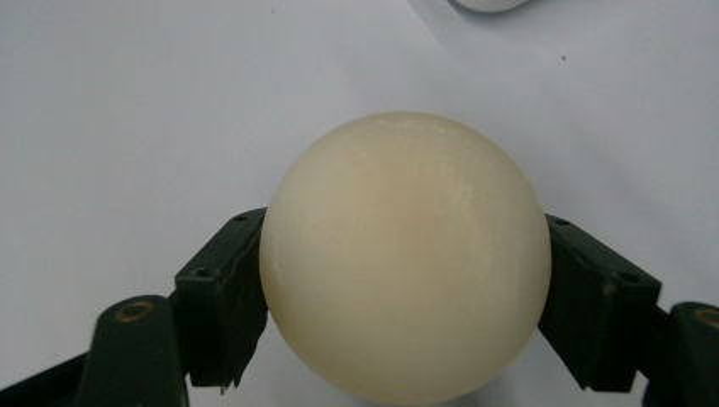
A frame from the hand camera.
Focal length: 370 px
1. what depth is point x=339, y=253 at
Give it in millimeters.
64 millimeters
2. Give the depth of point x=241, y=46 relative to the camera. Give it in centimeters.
17.7 centimeters
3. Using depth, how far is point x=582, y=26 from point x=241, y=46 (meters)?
0.158 meters
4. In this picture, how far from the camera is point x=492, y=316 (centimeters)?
6.2 centimeters
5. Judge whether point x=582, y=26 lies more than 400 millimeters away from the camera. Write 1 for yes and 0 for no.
0
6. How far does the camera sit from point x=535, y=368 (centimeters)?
12.5 centimeters
